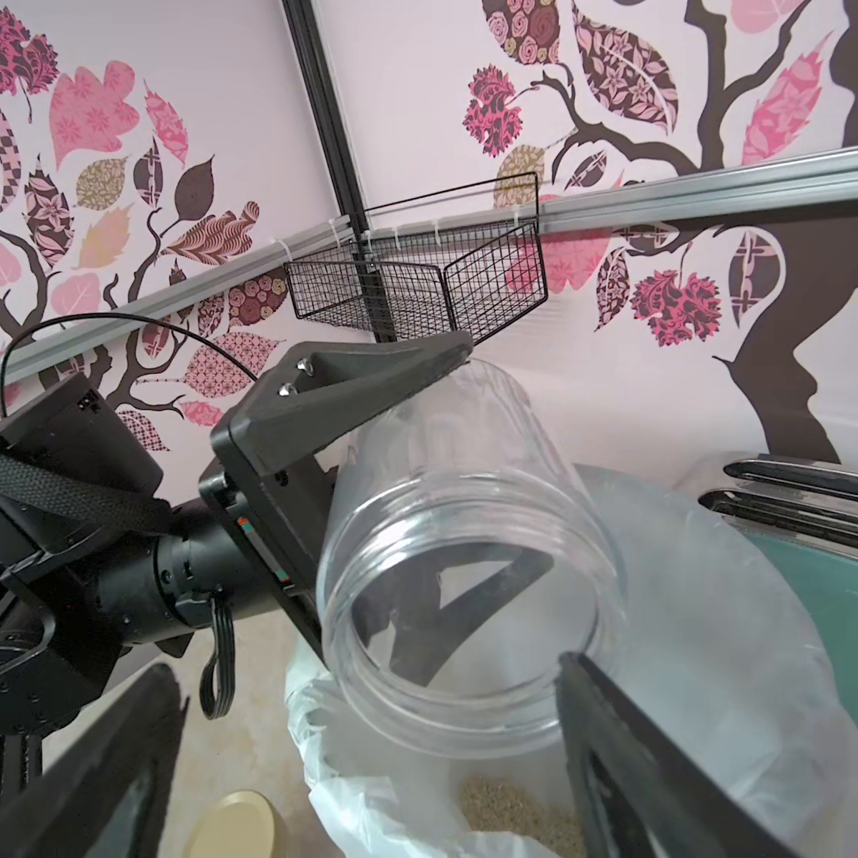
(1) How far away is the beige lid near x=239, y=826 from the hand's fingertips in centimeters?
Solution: 39.8 cm
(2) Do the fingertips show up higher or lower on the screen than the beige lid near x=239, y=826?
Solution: higher
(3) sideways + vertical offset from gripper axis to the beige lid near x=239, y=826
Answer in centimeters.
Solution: left 10.4 cm; down 35.8 cm
